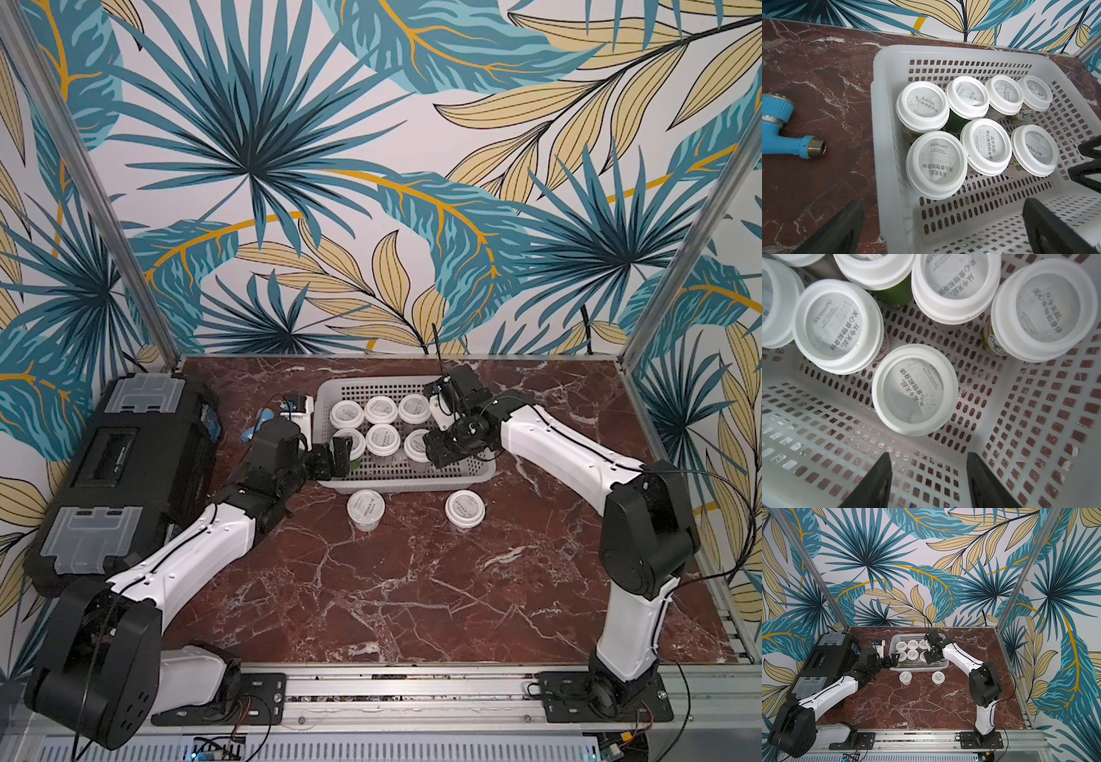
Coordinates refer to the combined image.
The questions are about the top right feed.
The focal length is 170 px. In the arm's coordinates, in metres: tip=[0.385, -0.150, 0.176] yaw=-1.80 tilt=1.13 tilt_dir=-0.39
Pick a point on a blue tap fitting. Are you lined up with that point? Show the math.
Blue tap fitting: pixel (763, 132)
Where the gripper would land if lowered straight down: (904, 225)
Error right in the picture ~ -0.184 m
Error up in the picture ~ 0.084 m
Picture right, in the arm's axes = (cos(yaw), sin(yaw)) = (cos(-1.80), sin(-1.80)) = (-0.227, -0.974)
Picture up, in the arm's axes = (-sin(yaw), cos(yaw)) = (0.974, -0.227)
Move = error right * picture right + error up * picture up = -0.184 * (-0.227, -0.974) + 0.084 * (0.974, -0.227) = (0.124, 0.160) m
Target = tip + move = (0.385, -0.150) + (0.124, 0.160) = (0.509, 0.010) m
Distance to move = sqrt(0.124**2 + 0.160**2) = 0.202 m
Lined up (within 0.02 m)? 0.202 >= 0.02, so no
